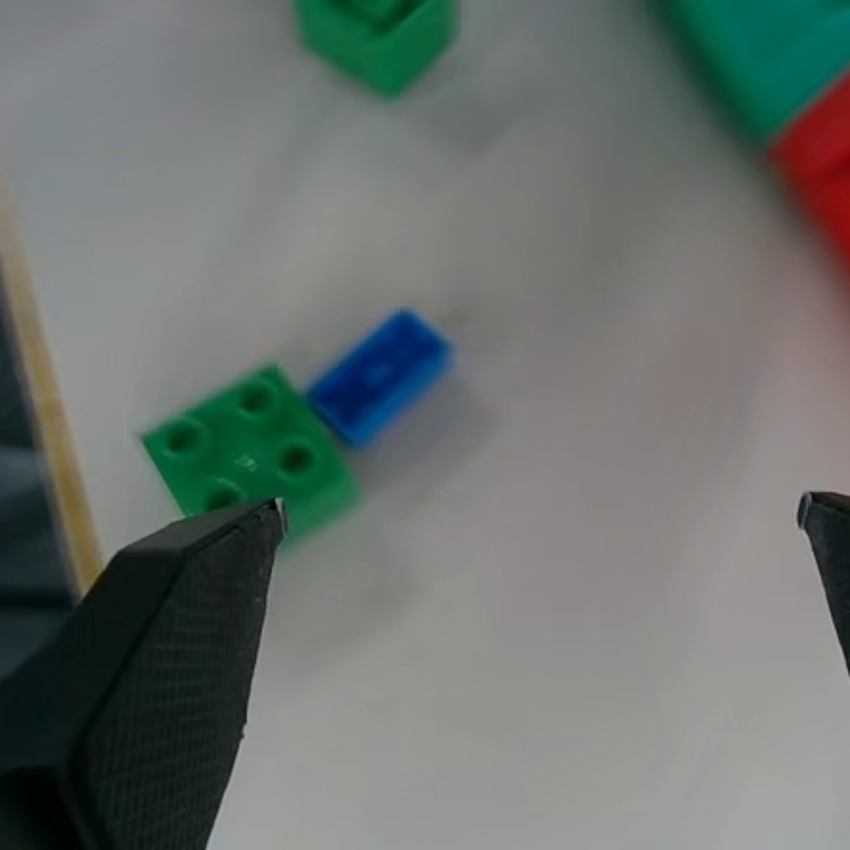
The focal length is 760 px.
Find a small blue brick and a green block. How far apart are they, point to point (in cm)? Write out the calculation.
Small blue brick: pixel (389, 372), depth ~ 18.6 cm
Green block: pixel (247, 445), depth ~ 17.0 cm
Offset across the image ~ 3.4 cm
Depth offset = 18.6 - 17.0 = 1.6 cm
Straight-line distance = sqrt(offset across the image**2 + depth offset**2) = sqrt(3.4**2 + 1.6**2) = 3.8 cm
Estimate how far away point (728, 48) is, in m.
0.22
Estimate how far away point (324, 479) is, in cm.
16.8
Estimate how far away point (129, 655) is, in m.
0.06
